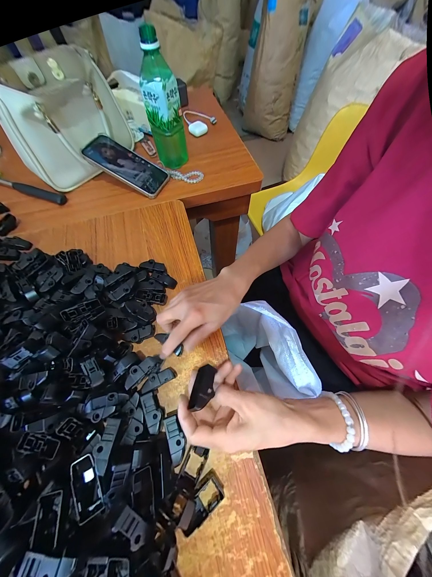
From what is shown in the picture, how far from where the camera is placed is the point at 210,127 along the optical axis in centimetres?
51.9

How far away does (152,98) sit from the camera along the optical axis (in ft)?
1.14

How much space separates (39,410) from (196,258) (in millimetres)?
290

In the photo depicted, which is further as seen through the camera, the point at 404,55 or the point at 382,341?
the point at 404,55

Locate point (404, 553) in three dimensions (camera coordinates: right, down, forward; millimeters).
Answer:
(177, 248, 178)

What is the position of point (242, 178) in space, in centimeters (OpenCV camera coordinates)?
(6.1, -25.5, 44.0)

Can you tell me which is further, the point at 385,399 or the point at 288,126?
the point at 288,126

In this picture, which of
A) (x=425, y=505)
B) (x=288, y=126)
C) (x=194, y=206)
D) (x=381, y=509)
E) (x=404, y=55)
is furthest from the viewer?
(x=288, y=126)

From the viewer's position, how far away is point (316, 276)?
280 mm

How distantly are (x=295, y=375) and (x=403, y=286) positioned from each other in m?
0.20

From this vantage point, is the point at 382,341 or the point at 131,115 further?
the point at 131,115

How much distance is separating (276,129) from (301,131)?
0.54 metres

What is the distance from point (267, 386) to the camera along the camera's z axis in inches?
14.10

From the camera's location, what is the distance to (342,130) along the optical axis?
0.65 m

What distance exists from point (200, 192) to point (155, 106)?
16.4 centimetres

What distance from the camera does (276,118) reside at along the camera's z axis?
132.6 cm

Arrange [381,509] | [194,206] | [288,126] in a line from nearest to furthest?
[381,509] < [194,206] < [288,126]

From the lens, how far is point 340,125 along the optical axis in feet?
2.09

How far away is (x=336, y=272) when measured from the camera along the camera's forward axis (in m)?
0.25

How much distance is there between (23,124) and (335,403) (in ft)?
2.13

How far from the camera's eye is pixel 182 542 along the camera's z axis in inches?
7.89

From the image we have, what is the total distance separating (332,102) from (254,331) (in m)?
1.08

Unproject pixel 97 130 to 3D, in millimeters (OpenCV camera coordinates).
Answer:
(-258, -343, 413)
